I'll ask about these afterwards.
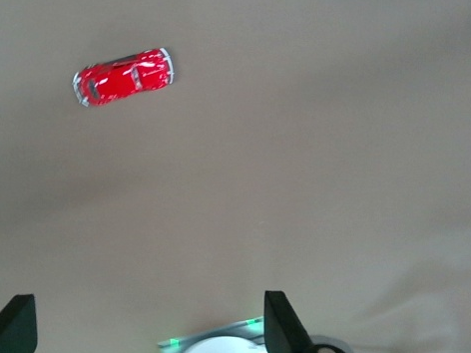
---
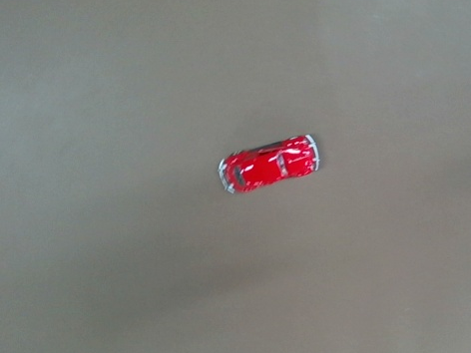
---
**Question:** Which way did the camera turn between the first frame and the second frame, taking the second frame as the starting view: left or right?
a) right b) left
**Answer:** a

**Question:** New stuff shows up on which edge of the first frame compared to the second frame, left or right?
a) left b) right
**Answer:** b

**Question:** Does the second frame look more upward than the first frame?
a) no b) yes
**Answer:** b

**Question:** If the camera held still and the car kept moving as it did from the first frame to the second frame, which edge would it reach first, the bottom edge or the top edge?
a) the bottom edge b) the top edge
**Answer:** a

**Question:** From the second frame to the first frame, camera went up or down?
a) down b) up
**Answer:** a

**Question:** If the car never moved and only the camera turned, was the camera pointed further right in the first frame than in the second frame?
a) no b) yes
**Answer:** b

